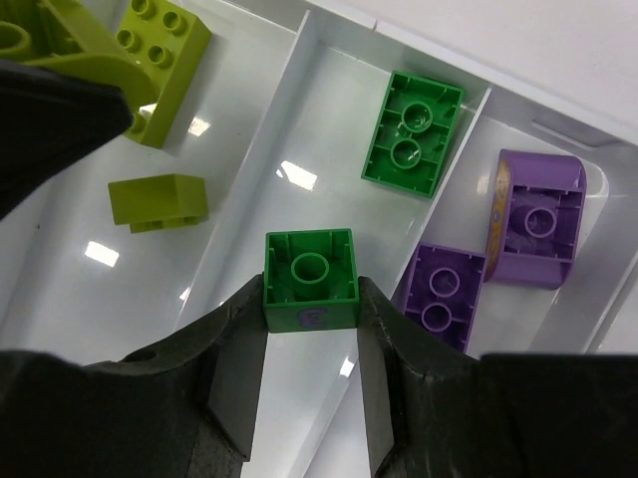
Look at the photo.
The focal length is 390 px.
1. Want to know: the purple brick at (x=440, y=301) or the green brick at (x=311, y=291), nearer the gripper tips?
It would be the green brick.
